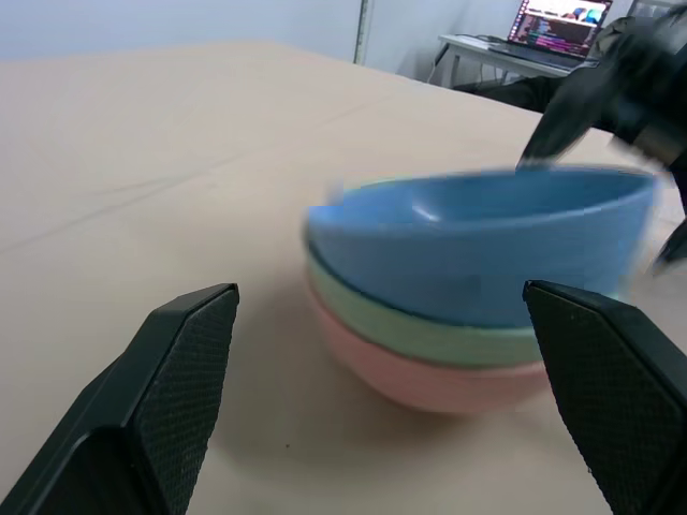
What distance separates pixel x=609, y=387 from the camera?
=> ~7.0 centimeters
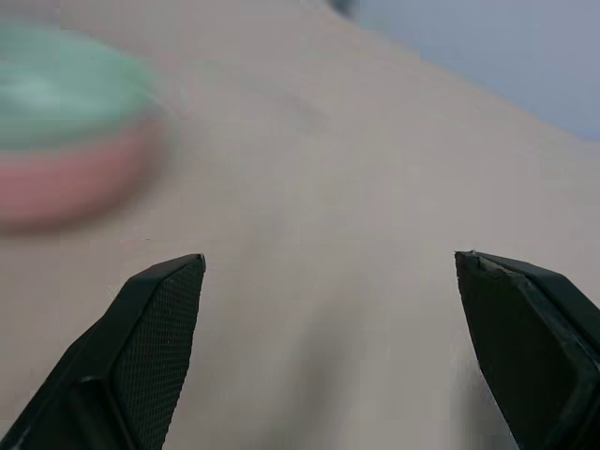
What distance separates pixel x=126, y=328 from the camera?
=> ~6.3 centimeters
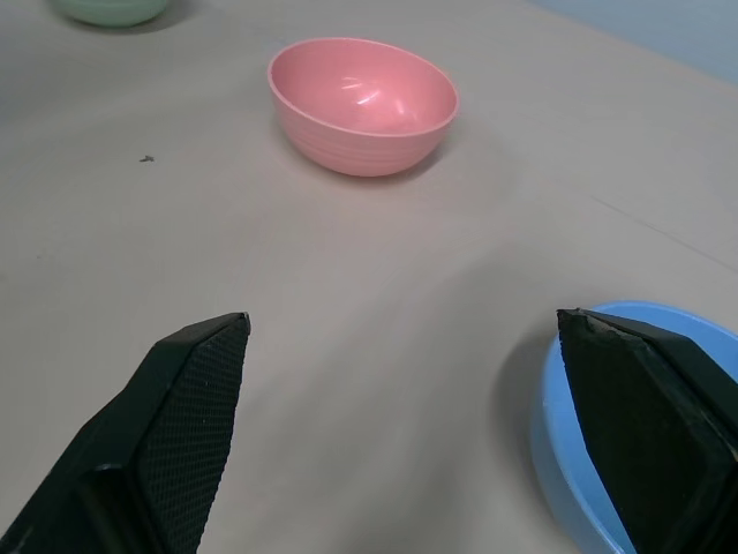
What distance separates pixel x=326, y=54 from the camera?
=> ~34.4 centimeters
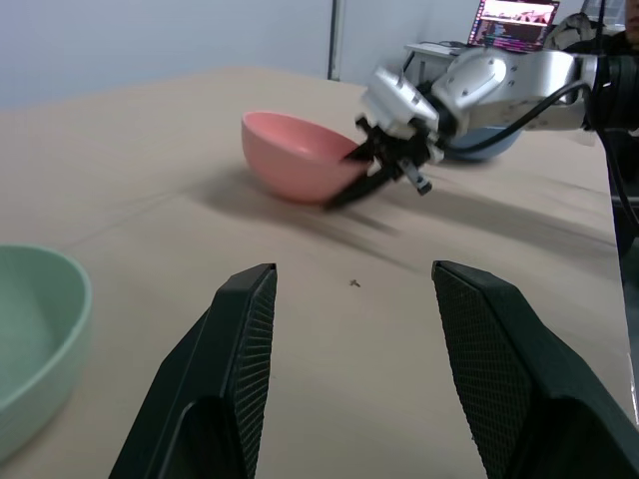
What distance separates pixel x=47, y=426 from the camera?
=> ~19.2 centimeters
